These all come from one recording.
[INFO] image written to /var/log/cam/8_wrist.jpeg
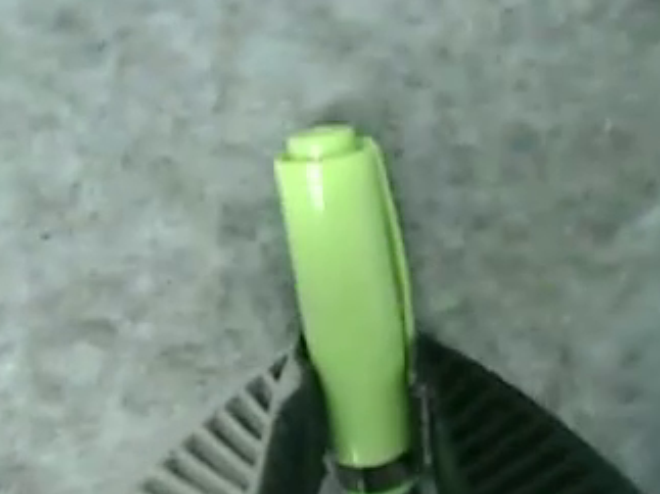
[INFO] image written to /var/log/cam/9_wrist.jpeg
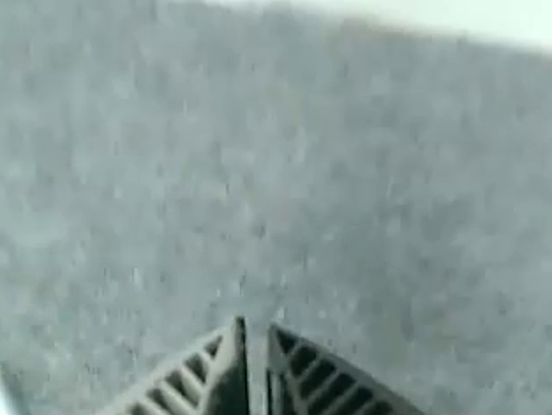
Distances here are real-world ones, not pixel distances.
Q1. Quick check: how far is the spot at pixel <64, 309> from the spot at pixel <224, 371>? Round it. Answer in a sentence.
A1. As the crow flies, the spot at pixel <64, 309> to the spot at pixel <224, 371> is 0.18 metres.

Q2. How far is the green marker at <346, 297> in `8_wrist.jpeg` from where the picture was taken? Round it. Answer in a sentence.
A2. The camera is separated from the green marker at <346, 297> in `8_wrist.jpeg` by 0.12 metres.

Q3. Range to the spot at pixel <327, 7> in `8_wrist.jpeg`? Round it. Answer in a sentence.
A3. The depth of the spot at pixel <327, 7> in `8_wrist.jpeg` is 0.12 metres.

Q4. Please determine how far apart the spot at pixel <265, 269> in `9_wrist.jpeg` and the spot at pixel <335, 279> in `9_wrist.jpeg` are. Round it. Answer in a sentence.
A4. Taking depth into account, the spot at pixel <265, 269> in `9_wrist.jpeg` and the spot at pixel <335, 279> in `9_wrist.jpeg` are 0.03 metres apart.

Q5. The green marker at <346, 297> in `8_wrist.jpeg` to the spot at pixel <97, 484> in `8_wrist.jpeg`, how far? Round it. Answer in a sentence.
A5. The actual distance between the green marker at <346, 297> in `8_wrist.jpeg` and the spot at pixel <97, 484> in `8_wrist.jpeg` is close to 0.05 metres.

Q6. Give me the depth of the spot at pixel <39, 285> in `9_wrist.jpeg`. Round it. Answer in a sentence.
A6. The spot at pixel <39, 285> in `9_wrist.jpeg` sits 0.28 metres from the camera.

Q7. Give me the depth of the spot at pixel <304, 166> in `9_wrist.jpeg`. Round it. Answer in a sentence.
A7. The estimated depth of the spot at pixel <304, 166> in `9_wrist.jpeg` from the camera is 0.31 metres.

